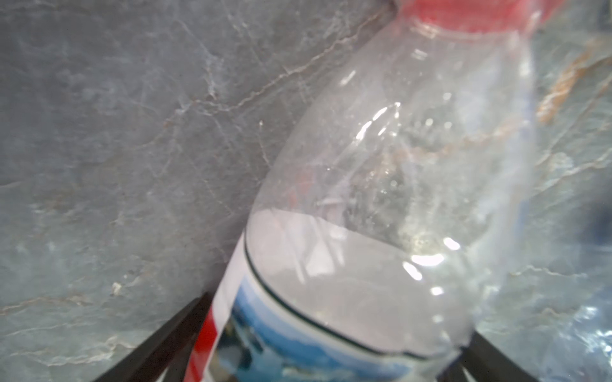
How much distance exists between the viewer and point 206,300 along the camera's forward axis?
94 mm

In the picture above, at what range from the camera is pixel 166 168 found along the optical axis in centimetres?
8.3

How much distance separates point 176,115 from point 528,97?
13.1 centimetres

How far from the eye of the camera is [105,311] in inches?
3.82

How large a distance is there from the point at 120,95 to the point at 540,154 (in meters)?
0.16

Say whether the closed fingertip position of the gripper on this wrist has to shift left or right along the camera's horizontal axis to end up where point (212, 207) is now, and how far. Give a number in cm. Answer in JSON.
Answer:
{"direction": "left", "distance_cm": 3.9}

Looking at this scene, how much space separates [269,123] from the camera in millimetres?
80

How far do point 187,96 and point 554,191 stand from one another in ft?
0.49

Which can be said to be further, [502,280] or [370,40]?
[502,280]

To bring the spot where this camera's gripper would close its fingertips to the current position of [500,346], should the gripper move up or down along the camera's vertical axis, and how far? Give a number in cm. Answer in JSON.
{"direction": "down", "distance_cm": 2.5}

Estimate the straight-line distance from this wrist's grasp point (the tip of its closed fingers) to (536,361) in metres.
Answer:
0.13

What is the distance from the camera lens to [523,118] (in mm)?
82

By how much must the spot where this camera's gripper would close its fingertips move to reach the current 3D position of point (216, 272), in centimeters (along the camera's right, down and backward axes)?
(-4.0, -1.6, 0.0)

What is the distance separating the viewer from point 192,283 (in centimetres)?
9.5

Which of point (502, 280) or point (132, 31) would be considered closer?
point (132, 31)

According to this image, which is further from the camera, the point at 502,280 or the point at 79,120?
the point at 502,280

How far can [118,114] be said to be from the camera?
3.06 inches

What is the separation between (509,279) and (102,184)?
0.587ft

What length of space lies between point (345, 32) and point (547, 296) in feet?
0.47

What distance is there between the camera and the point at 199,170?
0.08 meters

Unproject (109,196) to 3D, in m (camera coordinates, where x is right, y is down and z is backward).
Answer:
(-0.079, 0.003, -0.085)

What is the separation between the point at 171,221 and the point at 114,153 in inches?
1.23

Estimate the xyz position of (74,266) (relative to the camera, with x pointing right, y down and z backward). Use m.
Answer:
(-0.100, 0.031, -0.091)

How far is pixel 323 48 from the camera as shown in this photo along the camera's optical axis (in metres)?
0.07

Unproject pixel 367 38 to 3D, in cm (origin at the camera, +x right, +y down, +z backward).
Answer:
(2.0, -4.8, -7.5)
